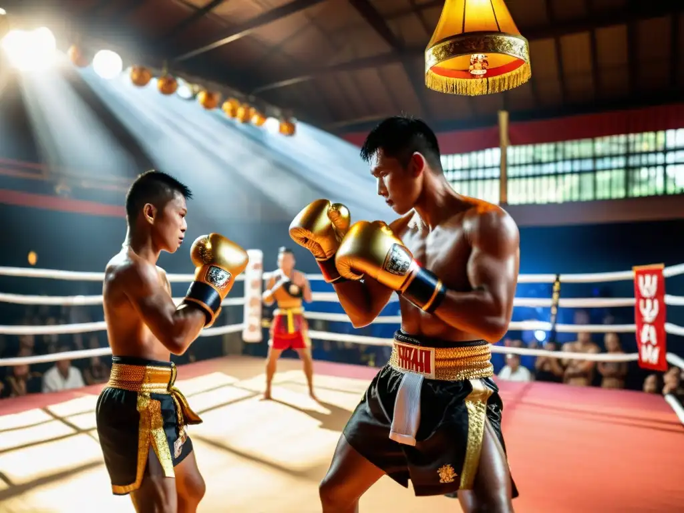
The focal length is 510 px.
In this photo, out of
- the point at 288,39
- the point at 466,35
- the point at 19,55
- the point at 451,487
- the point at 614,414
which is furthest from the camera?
the point at 288,39

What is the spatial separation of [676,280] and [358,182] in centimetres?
496

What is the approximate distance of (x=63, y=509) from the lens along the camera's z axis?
2229 mm

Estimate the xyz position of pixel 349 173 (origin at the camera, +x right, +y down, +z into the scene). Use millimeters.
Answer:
(135, -1459, 8898)

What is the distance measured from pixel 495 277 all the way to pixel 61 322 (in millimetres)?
6419

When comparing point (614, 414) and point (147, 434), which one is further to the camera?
point (614, 414)

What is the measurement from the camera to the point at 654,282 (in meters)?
4.00

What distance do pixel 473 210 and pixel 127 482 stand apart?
4.12 ft

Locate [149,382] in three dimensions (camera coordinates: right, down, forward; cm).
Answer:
(-59, 39, 156)

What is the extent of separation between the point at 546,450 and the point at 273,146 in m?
7.72

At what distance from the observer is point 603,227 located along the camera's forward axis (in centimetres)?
718

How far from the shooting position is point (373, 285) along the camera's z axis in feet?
5.68

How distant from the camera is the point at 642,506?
2303 mm

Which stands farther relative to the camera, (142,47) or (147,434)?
(142,47)

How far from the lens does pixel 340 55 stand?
7.25 metres

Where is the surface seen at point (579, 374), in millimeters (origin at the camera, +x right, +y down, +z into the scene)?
(2500, 1241, 5340)

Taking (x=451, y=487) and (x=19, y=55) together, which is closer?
(x=451, y=487)

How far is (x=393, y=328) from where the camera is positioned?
7.18 metres

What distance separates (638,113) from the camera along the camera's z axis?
6.47 m

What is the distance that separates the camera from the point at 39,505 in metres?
2.26

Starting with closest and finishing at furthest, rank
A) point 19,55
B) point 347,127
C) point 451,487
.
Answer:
1. point 451,487
2. point 19,55
3. point 347,127

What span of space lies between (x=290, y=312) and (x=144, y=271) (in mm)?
3006

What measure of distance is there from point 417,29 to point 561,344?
4322mm
